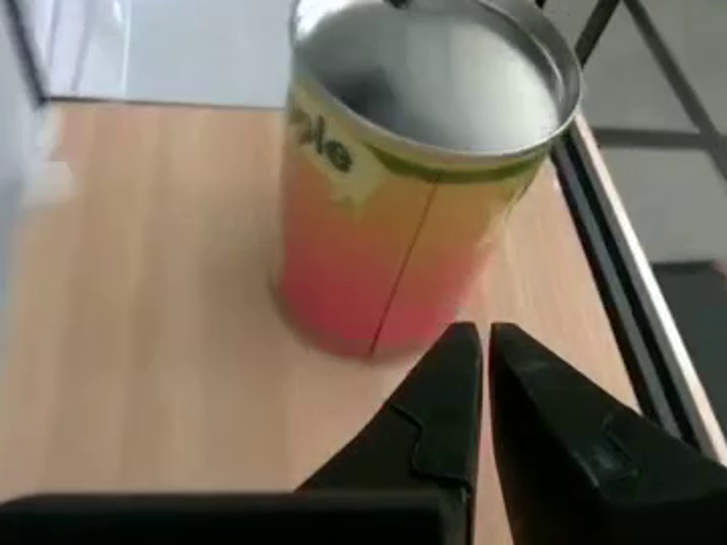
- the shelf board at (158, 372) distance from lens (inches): 7.9
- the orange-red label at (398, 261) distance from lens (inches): 6.7
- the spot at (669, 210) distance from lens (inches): 59.3
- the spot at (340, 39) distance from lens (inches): 5.7
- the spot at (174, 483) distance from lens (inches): 7.3
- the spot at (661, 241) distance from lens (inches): 56.8
